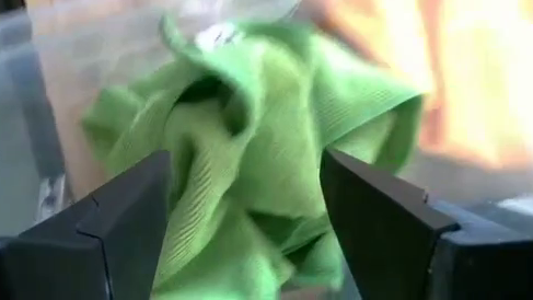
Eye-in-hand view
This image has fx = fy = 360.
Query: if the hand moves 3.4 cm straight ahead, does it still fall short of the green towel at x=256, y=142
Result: Yep.
